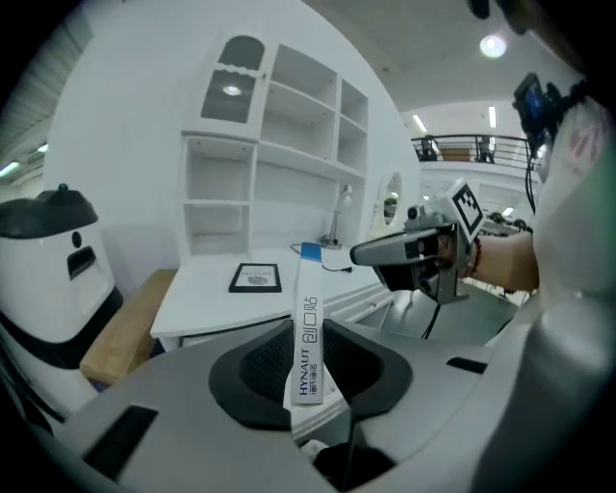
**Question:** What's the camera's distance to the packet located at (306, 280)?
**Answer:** Somewhere near 124 millimetres.

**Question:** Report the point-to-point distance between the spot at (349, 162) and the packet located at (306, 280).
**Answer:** About 1052 millimetres.

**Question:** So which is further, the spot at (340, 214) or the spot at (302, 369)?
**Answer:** Probably the spot at (340, 214).

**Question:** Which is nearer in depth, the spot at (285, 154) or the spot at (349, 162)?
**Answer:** That's the spot at (285, 154).

